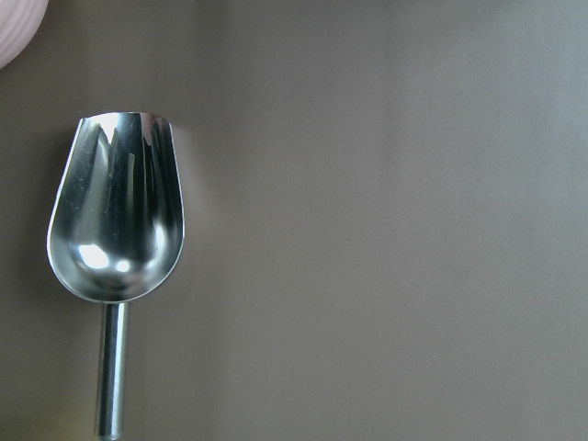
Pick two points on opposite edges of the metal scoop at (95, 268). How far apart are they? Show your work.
Actual span ≈ 8.3 cm
Endpoints: (47, 255), (158, 286)
Apparent span = √((158 − 47)² + (286 − 255)²) = 115 px
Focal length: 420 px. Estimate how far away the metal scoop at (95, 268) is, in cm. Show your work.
Distance = focal length × actual span / apparent span = 420 × 8.3 / 115 = 30.3 cm
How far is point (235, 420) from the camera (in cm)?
35.1
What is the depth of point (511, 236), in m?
0.350
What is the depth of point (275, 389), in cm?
35.1
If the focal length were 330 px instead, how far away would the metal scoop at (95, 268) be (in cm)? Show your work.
Distance = focal length × actual span / apparent span = 330 × 8.3 / 115 = 23.8 cm
